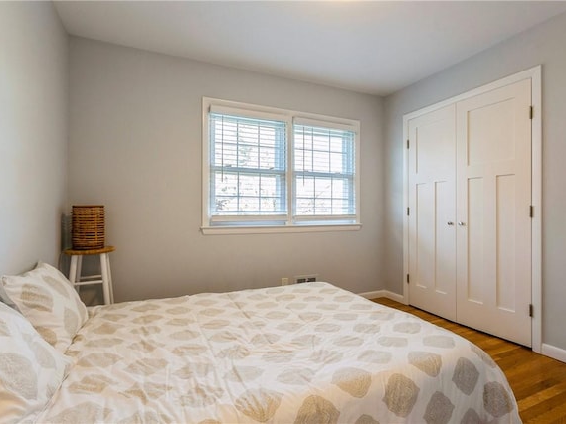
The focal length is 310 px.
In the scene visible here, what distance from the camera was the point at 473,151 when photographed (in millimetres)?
2740

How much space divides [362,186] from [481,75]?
5.10 ft

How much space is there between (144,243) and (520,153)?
10.4 ft

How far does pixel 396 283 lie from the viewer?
3.65m

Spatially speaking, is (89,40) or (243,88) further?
(243,88)

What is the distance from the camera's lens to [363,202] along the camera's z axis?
3673 millimetres

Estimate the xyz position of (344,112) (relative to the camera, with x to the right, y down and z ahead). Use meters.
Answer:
(0.71, -1.14, 3.56)

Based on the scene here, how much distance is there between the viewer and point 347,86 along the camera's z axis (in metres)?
3.48

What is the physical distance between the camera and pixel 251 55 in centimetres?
278

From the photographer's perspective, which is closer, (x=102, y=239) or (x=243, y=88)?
(x=102, y=239)

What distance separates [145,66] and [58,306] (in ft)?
6.90

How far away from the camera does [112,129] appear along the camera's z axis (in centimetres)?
263

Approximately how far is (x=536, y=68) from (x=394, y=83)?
1.34 meters

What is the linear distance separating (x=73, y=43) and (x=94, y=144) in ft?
2.65

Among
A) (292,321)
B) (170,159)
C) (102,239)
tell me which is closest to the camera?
(292,321)

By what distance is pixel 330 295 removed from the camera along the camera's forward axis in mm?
2215

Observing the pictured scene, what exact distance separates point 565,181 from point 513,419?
1722mm

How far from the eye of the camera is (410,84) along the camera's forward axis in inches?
134

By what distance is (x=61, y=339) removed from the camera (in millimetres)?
1401

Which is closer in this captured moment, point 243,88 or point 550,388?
point 550,388

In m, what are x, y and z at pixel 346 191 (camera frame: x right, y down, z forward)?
(0.75, -0.24, 3.62)

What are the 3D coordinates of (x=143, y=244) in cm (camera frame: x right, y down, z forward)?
(-119, 28, 272)

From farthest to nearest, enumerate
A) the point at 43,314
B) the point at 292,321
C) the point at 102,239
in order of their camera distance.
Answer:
the point at 102,239
the point at 292,321
the point at 43,314
